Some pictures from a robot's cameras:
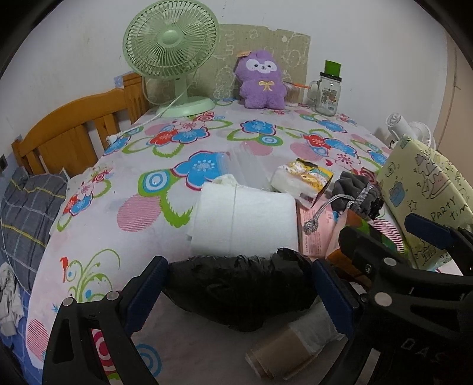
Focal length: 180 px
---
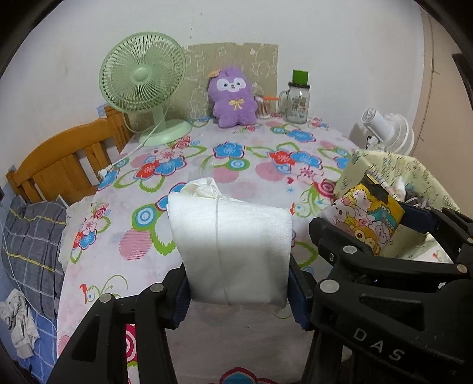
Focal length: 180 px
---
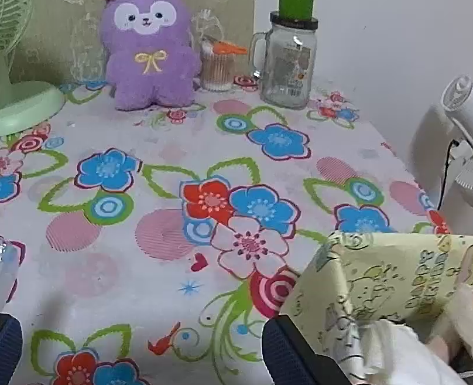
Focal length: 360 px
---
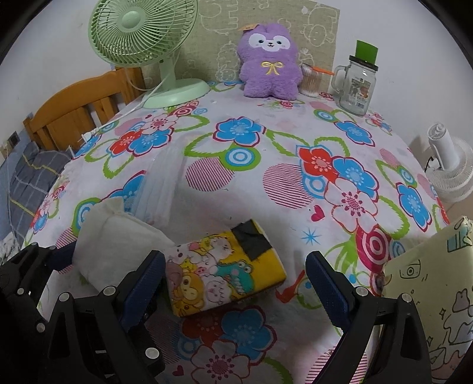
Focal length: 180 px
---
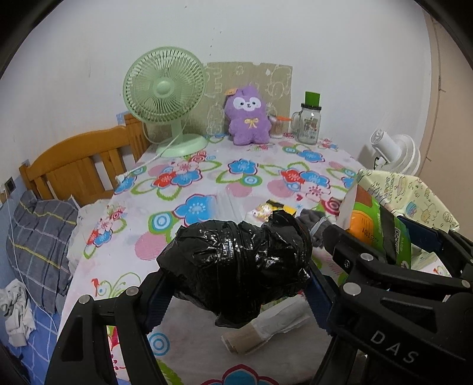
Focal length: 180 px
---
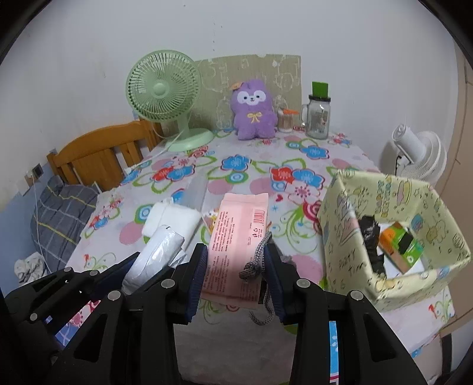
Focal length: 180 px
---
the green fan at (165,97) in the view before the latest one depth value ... 35.9 centimetres.
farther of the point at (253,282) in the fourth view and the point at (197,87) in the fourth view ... The point at (197,87) in the fourth view.
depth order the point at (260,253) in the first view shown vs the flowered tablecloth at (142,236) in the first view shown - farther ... The flowered tablecloth at (142,236) in the first view shown.
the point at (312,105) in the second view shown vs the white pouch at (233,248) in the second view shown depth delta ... 55.4 centimetres.
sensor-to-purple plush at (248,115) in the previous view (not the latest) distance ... 52.3 centimetres.
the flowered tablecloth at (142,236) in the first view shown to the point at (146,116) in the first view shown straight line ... 44.4 centimetres.
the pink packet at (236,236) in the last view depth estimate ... 12.9 centimetres.
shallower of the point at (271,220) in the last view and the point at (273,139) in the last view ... The point at (271,220) in the last view.
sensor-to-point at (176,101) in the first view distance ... 42.3 centimetres.
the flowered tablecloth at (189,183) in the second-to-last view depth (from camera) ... 39.1 centimetres.
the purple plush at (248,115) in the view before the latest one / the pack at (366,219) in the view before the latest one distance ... 51.9 centimetres.
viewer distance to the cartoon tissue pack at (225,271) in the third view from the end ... 10.9 centimetres.
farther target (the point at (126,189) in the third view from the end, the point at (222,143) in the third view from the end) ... The point at (222,143) in the third view from the end.
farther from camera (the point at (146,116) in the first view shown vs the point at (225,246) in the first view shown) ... The point at (146,116) in the first view shown.
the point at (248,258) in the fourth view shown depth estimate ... 11.3 centimetres.
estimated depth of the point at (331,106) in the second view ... 64.9 centimetres.
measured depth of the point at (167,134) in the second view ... 46.3 centimetres.
